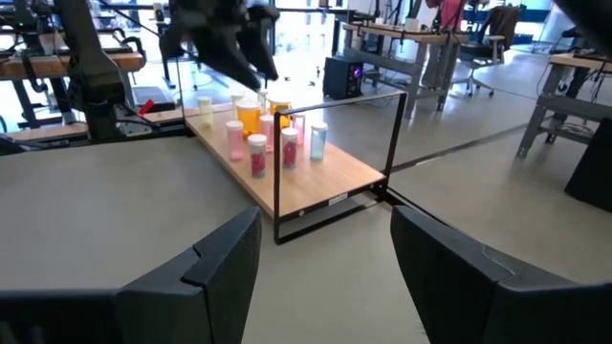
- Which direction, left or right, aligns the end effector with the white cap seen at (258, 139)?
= left
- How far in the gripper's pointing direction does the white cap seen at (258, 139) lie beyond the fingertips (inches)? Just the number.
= 13.5
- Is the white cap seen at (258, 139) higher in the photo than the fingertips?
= yes
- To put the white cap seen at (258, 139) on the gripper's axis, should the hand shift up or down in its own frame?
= down
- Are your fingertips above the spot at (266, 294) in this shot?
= yes
